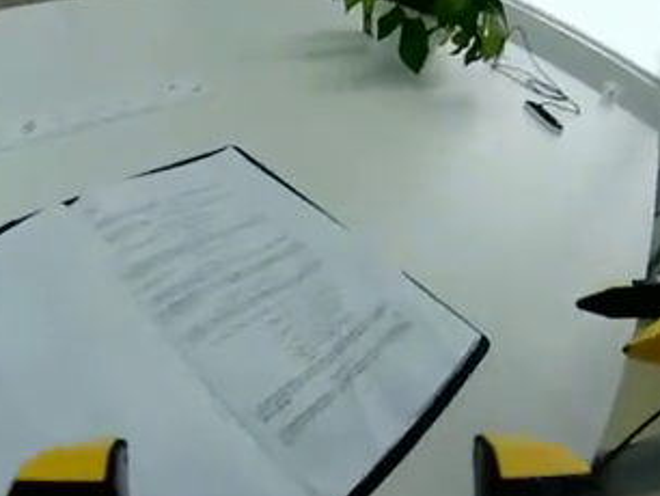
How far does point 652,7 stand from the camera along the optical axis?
157.4 centimetres

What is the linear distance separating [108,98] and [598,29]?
231.2 centimetres

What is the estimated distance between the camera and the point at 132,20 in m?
0.735

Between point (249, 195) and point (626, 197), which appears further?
point (626, 197)

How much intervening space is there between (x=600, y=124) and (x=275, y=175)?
1103mm

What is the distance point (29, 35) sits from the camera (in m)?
0.593

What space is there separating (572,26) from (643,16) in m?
0.407

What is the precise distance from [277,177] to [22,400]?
1.018ft

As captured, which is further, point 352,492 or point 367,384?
point 367,384

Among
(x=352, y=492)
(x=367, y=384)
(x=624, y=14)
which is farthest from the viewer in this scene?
(x=624, y=14)

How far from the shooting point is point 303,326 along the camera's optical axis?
0.305 meters

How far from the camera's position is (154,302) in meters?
0.285

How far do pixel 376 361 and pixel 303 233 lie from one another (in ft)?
0.430

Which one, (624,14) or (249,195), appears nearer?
(249,195)

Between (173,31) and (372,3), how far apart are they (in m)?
0.359

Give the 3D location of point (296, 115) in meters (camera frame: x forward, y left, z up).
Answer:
(0.564, 0.042, 0.170)

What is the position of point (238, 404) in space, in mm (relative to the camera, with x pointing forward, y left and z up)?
(249, 52, -91)

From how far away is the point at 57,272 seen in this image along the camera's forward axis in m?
0.278

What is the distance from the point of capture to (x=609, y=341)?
1.293 ft

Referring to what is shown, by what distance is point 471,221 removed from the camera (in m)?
0.483

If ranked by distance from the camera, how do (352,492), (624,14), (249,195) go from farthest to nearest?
(624,14) > (249,195) > (352,492)

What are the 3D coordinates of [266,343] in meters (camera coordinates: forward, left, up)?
(0.286, 0.040, -0.062)

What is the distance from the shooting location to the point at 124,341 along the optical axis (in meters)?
0.257
